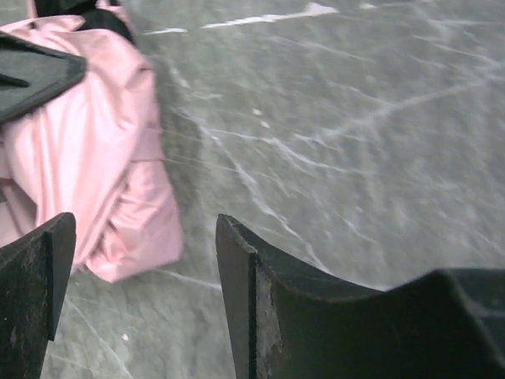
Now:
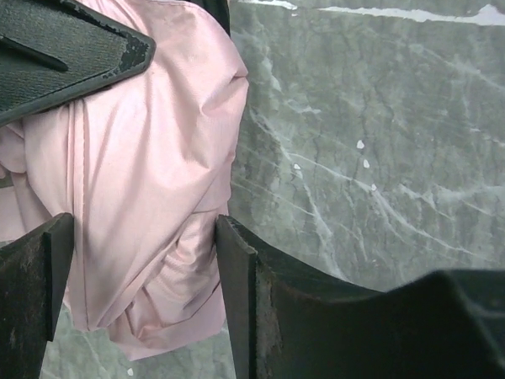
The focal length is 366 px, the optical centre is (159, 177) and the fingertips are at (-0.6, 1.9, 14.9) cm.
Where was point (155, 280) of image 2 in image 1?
[116, 214]
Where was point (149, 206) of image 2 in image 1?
[101, 160]
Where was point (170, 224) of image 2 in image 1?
[117, 169]
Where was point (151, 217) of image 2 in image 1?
[103, 167]
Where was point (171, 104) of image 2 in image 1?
[103, 93]
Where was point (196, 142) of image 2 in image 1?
[123, 109]
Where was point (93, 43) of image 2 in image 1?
[44, 66]
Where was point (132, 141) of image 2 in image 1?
[81, 122]
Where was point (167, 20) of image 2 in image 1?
[91, 43]
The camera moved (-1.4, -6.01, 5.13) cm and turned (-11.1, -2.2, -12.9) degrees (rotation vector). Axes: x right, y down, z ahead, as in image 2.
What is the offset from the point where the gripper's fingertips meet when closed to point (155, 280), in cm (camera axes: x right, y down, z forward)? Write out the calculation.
Same point in image 1: (116, 214)
Lens distortion: small
Corrected for the turn = (116, 214) rotated by (11.1, 2.2, 12.9) degrees = (131, 135)
Disparity in y = 135 - 280 = -145 px
Pixels from centre = 135 - 177 = -42 px
Depth = (focal length * move down - pixels from centre * move ahead) / disparity = (366 * (-6.01) - (-42) * 5.13) / (-145) = (-2199.66 - (-215.46)) / (-145) = -1984.2 / (-145) = 13.7 cm
Right of the camera = (x - centre x) * depth / focal length = (155 - 159) * 13.7 / 366 = -0.1 cm
Down from the camera = (y - centre y) * depth / focal length = (280 - 177) * 13.7 / 366 = 3.9 cm
Offset = (right, down, depth) - fingertips = (-0.1, 3.9, 13.7) - (-0.6, 1.9, 14.9) = (0.5, 2.0, -1.2) cm
Would closing now pinch that exact spot? yes
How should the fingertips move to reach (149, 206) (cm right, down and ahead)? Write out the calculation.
Same point in image 1: (101, 160)
Lens distortion: small
Corrected for the turn = (101, 160) rotated by (11.1, 2.2, 12.9) degrees = (127, 77)
Disparity in y = 77 - 206 = -129 px
Pixels from centre = 77 - 177 = -100 px
Depth = (focal length * move down - pixels from centre * move ahead) / disparity = (366 * (-6.01) - (-100) * 5.13) / (-129) = (-2199.66 - (-513)) / (-129) = -1686.66 / (-129) = 13.1 cm
Right of the camera = (x - centre x) * depth / focal length = (149 - 159) * 13.1 / 366 = -0.4 cm
Down from the camera = (y - centre y) * depth / focal length = (206 - 177) * 13.1 / 366 = 1.0 cm
Offset = (right, down, depth) - fingertips = (-0.4, 1.0, 13.1) - (-0.6, 1.9, 14.9) = (0.2, -0.9, -1.8) cm
Would closing now pinch that exact spot? no
